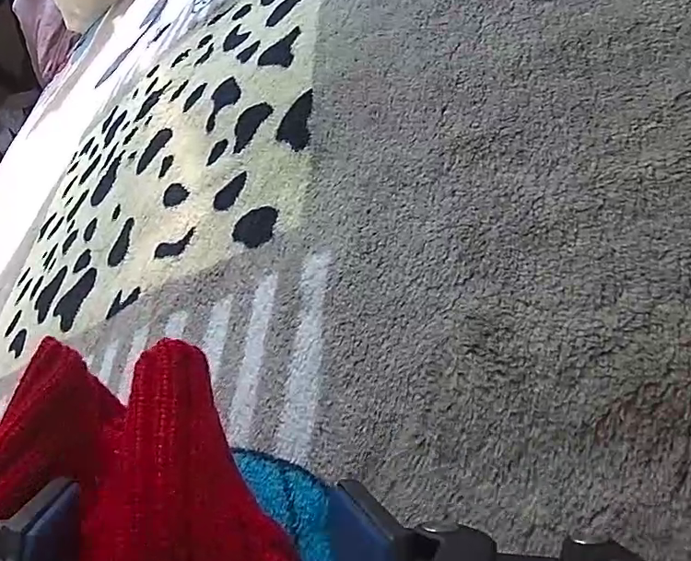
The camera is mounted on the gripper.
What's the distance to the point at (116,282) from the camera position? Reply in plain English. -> It's 31.8 cm away.
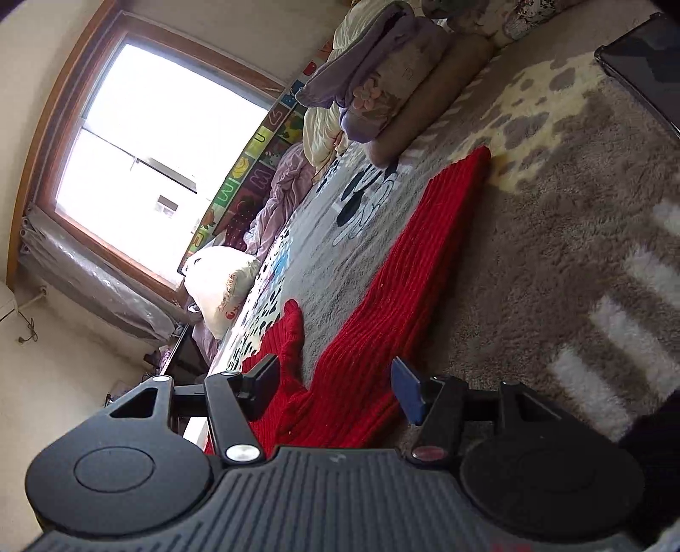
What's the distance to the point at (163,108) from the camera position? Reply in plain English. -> It's 155.8 cm away.
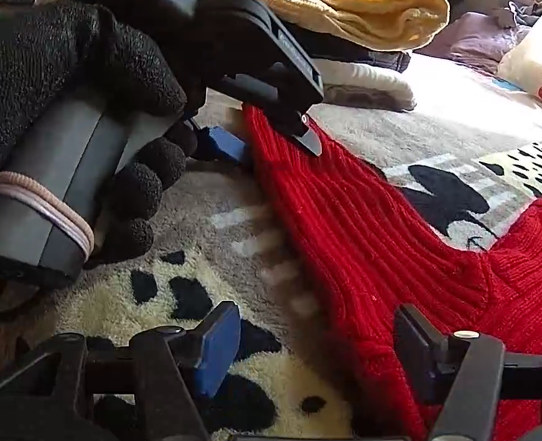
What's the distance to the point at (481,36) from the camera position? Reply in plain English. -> It's 126.6 cm away.
